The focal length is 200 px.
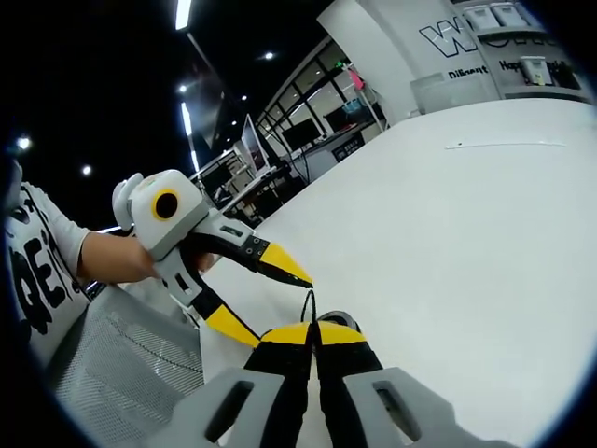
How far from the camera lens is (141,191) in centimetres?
12.2

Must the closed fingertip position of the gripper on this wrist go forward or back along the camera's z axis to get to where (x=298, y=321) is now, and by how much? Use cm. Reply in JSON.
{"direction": "forward", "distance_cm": 6.2}

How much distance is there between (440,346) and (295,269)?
0.413 feet

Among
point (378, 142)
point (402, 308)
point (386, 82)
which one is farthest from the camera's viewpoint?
point (386, 82)

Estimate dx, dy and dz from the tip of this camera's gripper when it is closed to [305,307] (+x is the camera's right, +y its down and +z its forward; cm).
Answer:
(-0.6, 2.2, 7.3)

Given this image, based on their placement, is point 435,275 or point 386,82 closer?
point 435,275

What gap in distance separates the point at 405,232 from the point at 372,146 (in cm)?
59.0

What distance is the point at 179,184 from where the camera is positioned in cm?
14.5

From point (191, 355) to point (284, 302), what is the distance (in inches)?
7.29

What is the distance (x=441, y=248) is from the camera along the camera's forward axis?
0.510ft

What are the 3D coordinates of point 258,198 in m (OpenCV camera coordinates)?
(-0.868, -0.553, 3.457)

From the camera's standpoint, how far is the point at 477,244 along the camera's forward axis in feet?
0.42

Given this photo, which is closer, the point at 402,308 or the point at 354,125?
the point at 402,308

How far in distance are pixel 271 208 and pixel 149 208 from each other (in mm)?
3422

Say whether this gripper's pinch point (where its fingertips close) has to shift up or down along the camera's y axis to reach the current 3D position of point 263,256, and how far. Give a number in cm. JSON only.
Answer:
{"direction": "up", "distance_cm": 3.9}

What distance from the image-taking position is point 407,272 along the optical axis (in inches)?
6.37

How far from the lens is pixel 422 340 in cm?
10.3

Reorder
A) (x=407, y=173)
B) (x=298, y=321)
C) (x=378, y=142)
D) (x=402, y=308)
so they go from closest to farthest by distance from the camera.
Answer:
(x=402, y=308) → (x=298, y=321) → (x=407, y=173) → (x=378, y=142)

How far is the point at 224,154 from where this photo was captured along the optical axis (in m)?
4.74

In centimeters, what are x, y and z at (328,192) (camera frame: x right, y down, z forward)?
(5.4, -9.1, 48.7)

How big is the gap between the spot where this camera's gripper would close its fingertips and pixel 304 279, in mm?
36

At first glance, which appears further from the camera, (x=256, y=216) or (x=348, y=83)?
(x=256, y=216)

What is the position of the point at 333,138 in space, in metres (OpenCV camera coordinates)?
(0.293, -1.003, 2.018)

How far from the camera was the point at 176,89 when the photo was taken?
1859 millimetres

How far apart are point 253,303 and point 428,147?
49.0 cm

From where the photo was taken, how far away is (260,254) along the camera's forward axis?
0.16 m

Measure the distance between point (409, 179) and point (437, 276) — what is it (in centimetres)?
22.2
